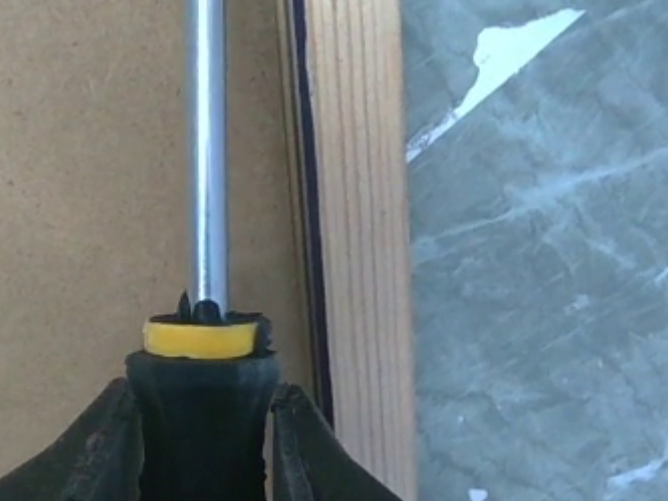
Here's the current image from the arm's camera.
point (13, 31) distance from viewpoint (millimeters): 133
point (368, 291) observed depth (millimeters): 160
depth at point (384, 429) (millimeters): 170
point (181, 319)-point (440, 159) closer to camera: point (181, 319)
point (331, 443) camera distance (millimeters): 112
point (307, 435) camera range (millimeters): 115
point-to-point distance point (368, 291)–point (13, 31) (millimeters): 75
